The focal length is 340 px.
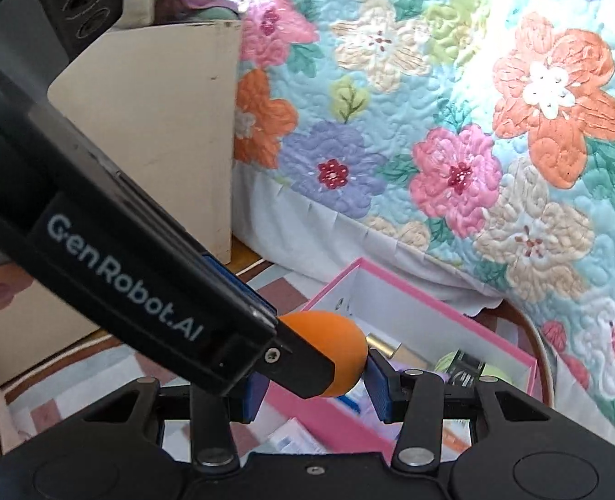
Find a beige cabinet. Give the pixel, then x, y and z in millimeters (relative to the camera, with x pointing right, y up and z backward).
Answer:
[159,125], at (-173, 148, -354)

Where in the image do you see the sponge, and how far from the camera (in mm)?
(342,348), 111 mm

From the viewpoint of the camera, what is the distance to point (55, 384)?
1.091 ft

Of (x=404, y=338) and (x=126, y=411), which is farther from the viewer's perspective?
(x=404, y=338)

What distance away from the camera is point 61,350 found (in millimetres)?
371

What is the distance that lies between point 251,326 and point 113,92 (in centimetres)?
34.4

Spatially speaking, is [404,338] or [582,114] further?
[404,338]

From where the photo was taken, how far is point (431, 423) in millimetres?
65

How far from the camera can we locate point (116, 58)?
0.871 ft

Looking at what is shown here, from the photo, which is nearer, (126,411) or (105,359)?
(126,411)

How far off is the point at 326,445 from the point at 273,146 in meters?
0.412

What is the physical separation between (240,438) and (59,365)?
27.0cm

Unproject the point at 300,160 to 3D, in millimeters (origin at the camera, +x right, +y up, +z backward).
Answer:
(-11, 132, -495)

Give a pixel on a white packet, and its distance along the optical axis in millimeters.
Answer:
(291,440), 330 millimeters

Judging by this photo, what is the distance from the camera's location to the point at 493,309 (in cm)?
45.0

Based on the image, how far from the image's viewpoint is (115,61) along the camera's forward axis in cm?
26.6

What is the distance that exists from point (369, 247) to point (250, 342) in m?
0.458

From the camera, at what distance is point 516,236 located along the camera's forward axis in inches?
13.34

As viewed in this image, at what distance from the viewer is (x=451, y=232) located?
1.443ft

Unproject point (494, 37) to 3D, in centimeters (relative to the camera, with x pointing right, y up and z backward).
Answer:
(19.3, 23.3, -27.3)
